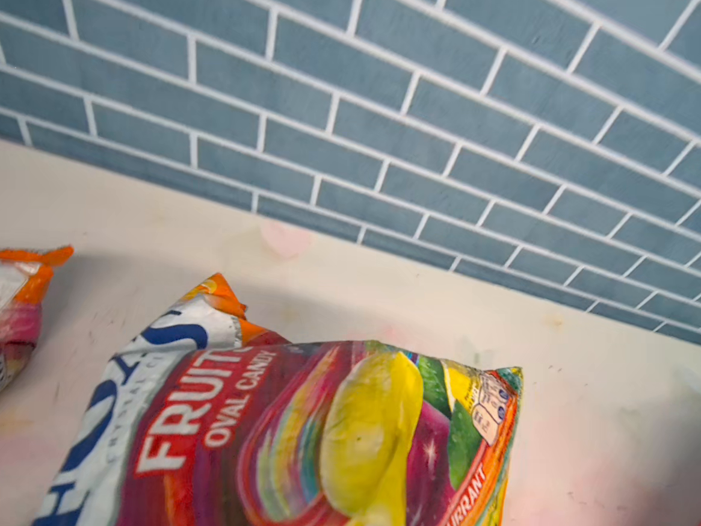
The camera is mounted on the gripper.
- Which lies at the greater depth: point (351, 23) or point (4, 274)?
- point (351, 23)
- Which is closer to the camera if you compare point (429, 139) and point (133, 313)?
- point (133, 313)
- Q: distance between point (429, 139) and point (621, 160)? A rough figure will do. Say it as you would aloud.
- eight inches
